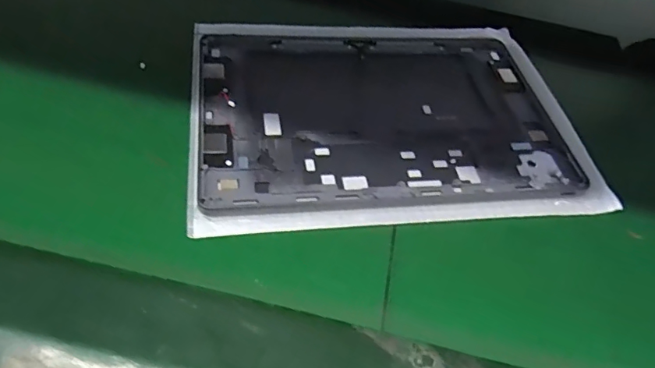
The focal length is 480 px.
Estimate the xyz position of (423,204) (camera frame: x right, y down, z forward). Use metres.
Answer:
(0.060, 0.013, 0.303)

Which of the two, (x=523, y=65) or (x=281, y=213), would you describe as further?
(x=523, y=65)

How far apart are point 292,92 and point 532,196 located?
7.13 inches

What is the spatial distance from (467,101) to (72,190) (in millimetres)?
578

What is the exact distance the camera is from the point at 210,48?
36.8 centimetres

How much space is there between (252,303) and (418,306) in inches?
3.62

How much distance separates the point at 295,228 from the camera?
283mm

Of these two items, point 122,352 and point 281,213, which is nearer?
point 122,352

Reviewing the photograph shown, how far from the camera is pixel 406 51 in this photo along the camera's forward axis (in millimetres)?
401

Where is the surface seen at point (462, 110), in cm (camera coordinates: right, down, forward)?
(10.1, -5.5, 36.4)

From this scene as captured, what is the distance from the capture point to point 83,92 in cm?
63.7

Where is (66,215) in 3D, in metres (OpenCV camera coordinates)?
(-0.380, 0.046, 0.706)

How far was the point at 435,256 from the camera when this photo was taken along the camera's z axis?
0.943 ft

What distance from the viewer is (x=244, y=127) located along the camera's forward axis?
12.81 inches

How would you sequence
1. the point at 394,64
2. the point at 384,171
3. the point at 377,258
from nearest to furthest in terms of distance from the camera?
the point at 377,258
the point at 384,171
the point at 394,64

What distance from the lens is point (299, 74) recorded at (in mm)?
368

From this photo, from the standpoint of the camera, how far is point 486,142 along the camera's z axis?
0.345 metres

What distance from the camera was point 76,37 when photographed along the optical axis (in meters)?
0.596

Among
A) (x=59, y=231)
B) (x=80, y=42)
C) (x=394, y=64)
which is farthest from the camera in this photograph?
(x=59, y=231)

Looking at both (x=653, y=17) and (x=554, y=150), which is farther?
(x=653, y=17)

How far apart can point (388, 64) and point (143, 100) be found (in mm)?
465

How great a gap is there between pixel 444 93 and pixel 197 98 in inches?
7.26

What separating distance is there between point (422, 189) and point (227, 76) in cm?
16.2
